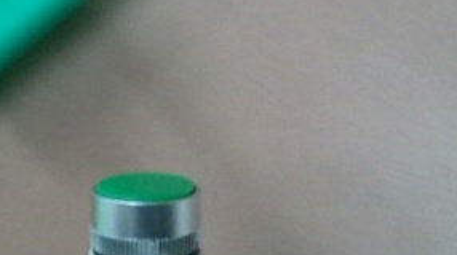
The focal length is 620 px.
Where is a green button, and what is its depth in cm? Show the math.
Location: (131, 187)
Endpoints: (95, 187), (195, 187)
Size in the image = 195 - 95 = 100 px
Physical size: about 2.4 cm
Distance from the camera = focal length * physical size / size in the image = 620 * 2.4 / 100 = 14.9 cm
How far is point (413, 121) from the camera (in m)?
0.252
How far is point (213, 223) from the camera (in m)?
0.268
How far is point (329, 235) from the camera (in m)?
0.263
